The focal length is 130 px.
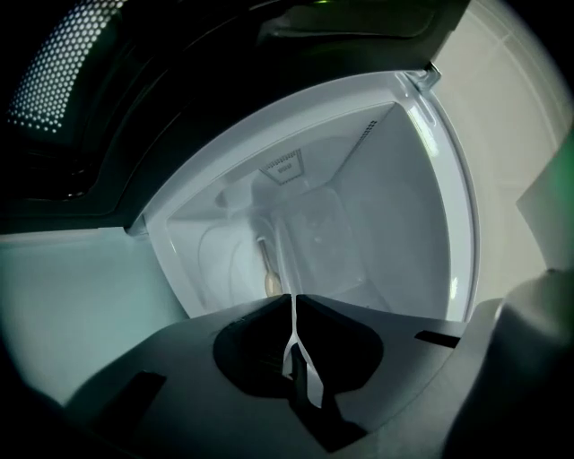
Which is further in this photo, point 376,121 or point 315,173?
point 315,173

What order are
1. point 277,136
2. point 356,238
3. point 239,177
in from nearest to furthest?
point 277,136 < point 239,177 < point 356,238

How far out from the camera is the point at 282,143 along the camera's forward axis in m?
0.066

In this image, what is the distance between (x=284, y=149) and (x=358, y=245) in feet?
0.982

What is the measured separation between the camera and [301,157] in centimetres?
15.9

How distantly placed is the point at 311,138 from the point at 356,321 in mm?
107

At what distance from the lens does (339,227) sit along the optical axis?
0.311 meters

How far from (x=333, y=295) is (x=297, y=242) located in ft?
0.581

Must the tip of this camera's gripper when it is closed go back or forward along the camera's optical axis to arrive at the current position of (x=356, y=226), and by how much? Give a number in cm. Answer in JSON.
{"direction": "forward", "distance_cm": 17.3}

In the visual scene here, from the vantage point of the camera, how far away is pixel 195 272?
9.9cm

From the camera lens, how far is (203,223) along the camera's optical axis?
121mm

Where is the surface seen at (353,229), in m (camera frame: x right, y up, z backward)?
(0.151, -0.003, -0.297)

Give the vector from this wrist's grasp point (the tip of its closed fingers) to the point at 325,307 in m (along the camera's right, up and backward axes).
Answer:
(0.016, 0.001, 0.031)

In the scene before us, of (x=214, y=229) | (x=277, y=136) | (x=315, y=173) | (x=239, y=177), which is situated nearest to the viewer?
(x=277, y=136)

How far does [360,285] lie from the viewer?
0.312 meters

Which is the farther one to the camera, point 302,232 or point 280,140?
point 302,232

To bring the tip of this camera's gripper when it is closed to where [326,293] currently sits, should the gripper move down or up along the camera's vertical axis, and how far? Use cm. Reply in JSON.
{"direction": "down", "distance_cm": 12.7}

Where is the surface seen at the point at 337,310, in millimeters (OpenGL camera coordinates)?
(30, -51, -74)

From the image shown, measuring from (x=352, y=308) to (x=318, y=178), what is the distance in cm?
24.0

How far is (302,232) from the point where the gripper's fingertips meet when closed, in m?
0.227

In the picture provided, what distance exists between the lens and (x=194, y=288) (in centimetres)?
9.1

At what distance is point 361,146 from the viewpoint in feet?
0.388

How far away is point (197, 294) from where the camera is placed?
0.304 ft

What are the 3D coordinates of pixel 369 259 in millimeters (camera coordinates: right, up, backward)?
(183, -71, -274)

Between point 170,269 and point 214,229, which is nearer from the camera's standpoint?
point 170,269

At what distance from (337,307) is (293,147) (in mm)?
104

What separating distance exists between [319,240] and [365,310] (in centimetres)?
26.2
